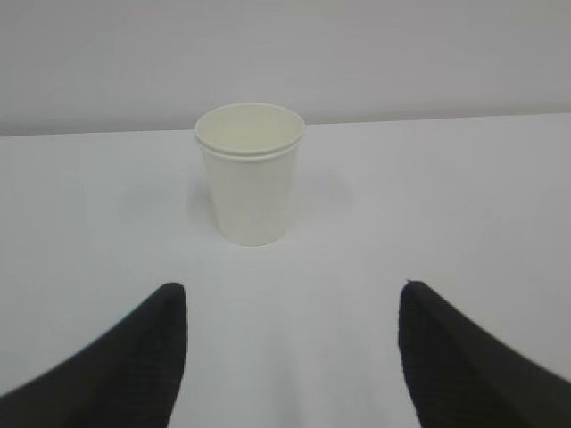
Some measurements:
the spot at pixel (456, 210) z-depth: 36.1 centimeters
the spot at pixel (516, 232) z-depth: 34.0 centimeters
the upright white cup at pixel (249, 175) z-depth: 27.6 centimeters
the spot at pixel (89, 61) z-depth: 44.4 centimeters
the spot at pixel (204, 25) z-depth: 43.4 centimeters
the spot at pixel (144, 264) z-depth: 30.5 centimeters
